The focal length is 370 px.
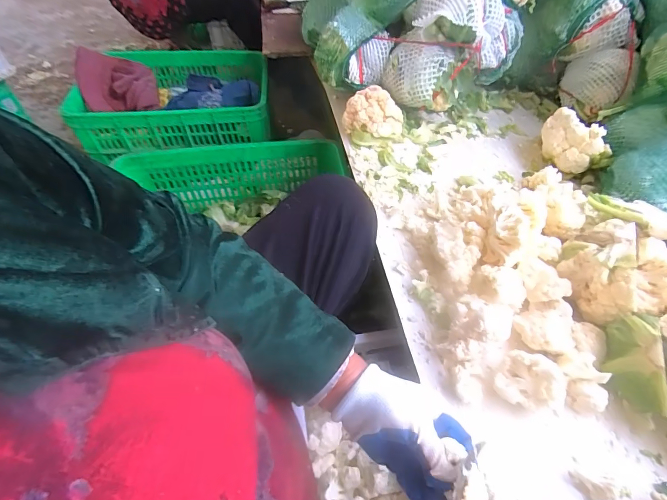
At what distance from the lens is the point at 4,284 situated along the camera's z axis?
186 millimetres

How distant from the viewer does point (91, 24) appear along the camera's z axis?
6.430 ft

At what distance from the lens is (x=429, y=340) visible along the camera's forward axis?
54.2 centimetres

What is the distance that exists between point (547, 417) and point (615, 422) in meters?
0.086

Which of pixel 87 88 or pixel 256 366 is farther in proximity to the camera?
pixel 87 88

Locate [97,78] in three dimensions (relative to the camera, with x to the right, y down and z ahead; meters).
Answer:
(-0.679, -0.499, 1.153)

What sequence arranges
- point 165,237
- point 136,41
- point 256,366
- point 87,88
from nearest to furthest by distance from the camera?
point 165,237 < point 256,366 < point 87,88 < point 136,41

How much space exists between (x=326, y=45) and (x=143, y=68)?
0.665 metres

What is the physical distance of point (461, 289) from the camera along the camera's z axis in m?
0.546

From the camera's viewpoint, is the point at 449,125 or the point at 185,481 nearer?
the point at 185,481

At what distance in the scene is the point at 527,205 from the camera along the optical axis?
0.571 metres

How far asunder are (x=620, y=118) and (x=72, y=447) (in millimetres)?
934

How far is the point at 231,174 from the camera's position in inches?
38.98

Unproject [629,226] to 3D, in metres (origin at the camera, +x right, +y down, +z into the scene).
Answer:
(0.455, -0.036, 0.532)

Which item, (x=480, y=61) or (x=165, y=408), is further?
(x=480, y=61)

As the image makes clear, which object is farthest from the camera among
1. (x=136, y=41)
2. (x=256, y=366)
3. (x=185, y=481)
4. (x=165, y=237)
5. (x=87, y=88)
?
(x=136, y=41)

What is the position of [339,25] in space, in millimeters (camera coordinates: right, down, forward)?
(18, -489, 815)

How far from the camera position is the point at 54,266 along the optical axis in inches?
8.05

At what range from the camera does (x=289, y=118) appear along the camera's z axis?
1437 mm

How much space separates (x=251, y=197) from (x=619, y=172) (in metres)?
0.834

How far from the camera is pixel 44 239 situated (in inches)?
8.06

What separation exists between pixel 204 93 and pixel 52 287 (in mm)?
1033

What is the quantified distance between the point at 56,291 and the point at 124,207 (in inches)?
3.80
